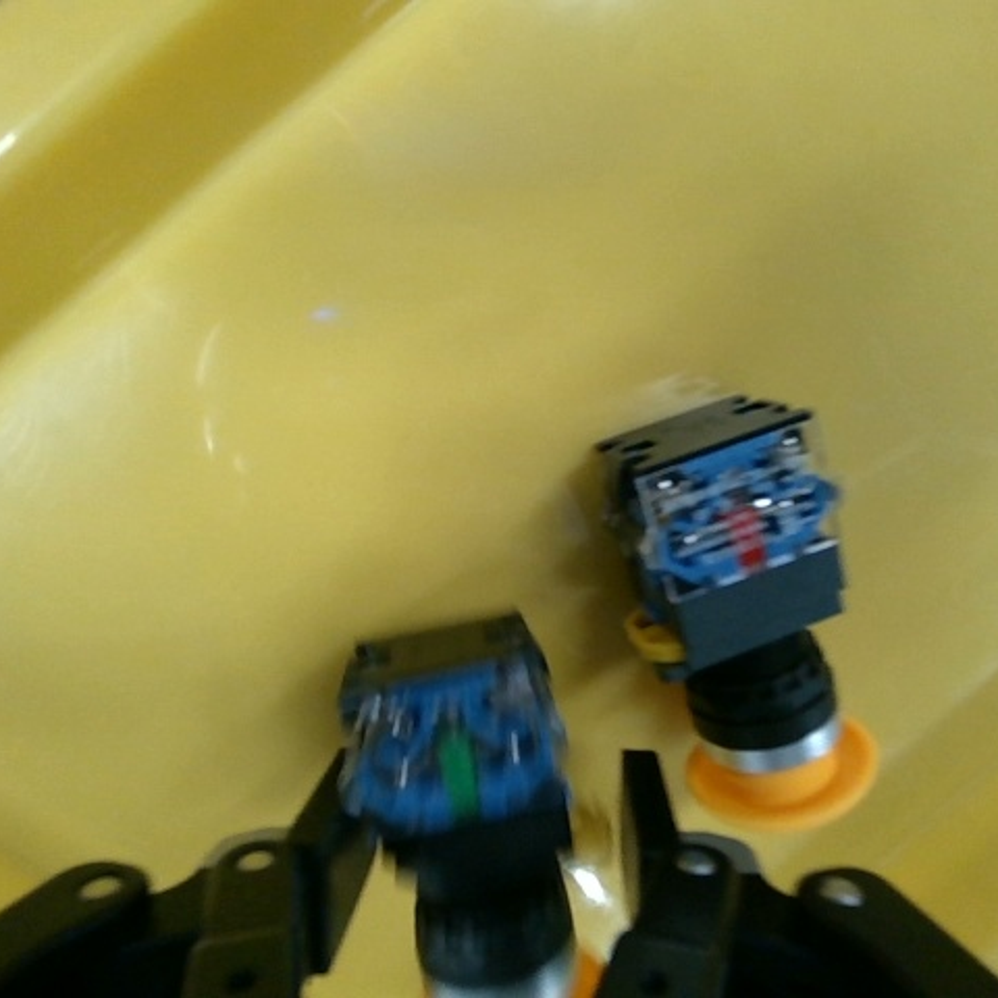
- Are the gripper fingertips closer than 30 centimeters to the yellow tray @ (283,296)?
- Yes
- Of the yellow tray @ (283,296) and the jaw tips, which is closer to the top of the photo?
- The yellow tray @ (283,296)
